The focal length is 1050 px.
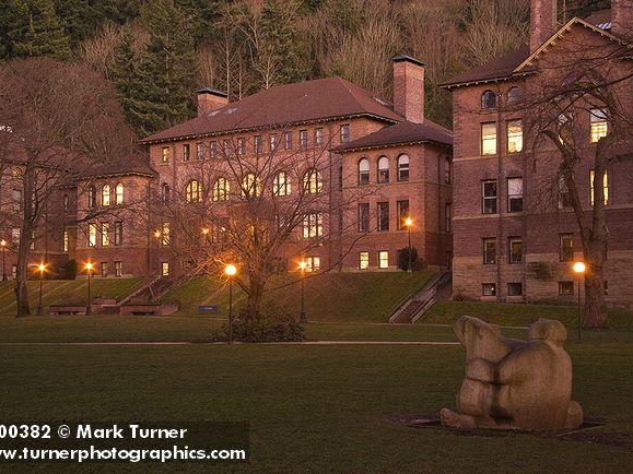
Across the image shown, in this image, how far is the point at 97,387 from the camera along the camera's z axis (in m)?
21.1

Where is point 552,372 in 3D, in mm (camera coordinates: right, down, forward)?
(3285, 1893, 14581)

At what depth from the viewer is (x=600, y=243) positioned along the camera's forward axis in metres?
46.7

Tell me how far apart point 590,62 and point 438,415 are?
6188 millimetres

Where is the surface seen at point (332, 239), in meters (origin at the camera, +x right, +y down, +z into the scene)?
(1.13, 0.19, 72.12)

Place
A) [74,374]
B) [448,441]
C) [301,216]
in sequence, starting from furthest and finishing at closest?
[301,216]
[74,374]
[448,441]

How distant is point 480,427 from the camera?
49.5 feet

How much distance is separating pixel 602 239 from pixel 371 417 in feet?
107

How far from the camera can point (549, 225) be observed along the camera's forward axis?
61.4 metres

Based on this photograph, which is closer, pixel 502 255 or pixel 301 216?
pixel 301 216

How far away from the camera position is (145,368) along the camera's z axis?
1023 inches

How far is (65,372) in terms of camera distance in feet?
81.0

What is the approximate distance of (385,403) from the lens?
18.4 meters

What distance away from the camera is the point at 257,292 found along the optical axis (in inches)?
1512

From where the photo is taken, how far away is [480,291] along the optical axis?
64172 mm

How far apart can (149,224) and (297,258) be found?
27.0 m

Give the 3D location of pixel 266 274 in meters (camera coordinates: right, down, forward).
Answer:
(-1.85, 1.39, 38.66)

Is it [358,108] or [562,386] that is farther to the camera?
[358,108]

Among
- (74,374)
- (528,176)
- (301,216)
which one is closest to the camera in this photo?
(74,374)

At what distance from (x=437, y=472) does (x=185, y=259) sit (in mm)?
31024

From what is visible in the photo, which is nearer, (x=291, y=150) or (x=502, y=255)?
(x=502, y=255)

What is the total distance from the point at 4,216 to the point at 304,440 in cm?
5573

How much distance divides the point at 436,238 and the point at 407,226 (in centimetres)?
240
